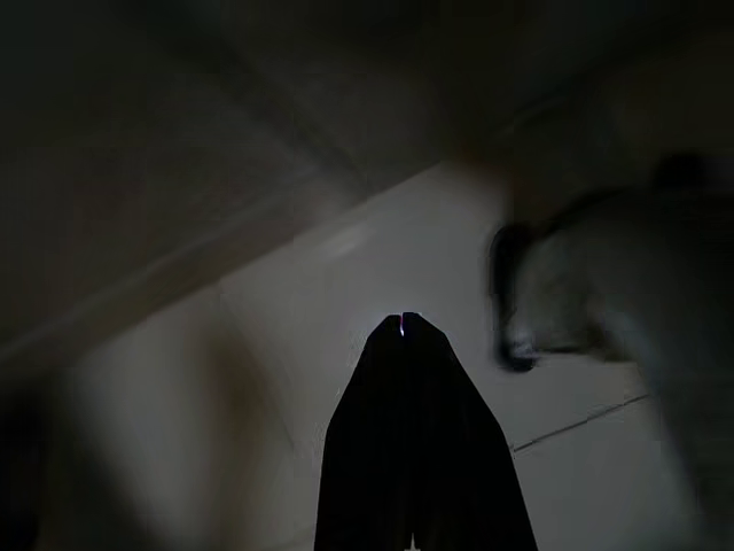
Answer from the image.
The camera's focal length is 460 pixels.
Taking pixel (382, 325) as the reference, pixel (468, 237) is farther away by 0.509 metres.
Taking pixel (212, 334) as the reference, pixel (90, 436) is farther away by 0.140 metres.
The camera's distance to pixel (475, 227) comes out to 0.608 metres.
The range from the camera to pixel (522, 374) is 0.619 metres.
Straight-line distance, pixel (522, 374) to pixel (475, 227): 0.209 metres.
